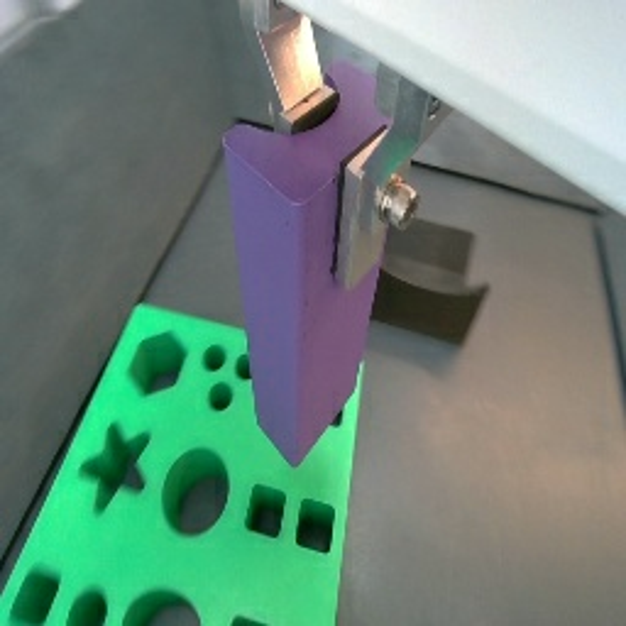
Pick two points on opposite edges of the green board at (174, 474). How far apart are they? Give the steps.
Real size: about 23.2 cm
Endpoints: (64, 463), (349, 493)
Size in pixels = sqrt((349 - 64)^2 + (493 - 463)^2) = 287 px
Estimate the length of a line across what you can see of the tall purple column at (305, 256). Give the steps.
Real size: about 15.0 cm
Endpoints: (305, 133), (305, 456)
Size in pixels = 456 - 133 = 323 px
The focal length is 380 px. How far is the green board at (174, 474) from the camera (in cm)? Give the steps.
Distance = focal length * real size / size in pixels = 380 * 23.2 / 287 = 30.7 cm
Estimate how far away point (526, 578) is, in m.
0.32
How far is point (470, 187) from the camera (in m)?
0.56
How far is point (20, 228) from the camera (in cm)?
32.9
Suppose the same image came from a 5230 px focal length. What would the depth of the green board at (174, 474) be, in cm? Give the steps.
Distance = focal length * real size / size in pixels = 5230 * 23.2 / 287 = 422.8 cm
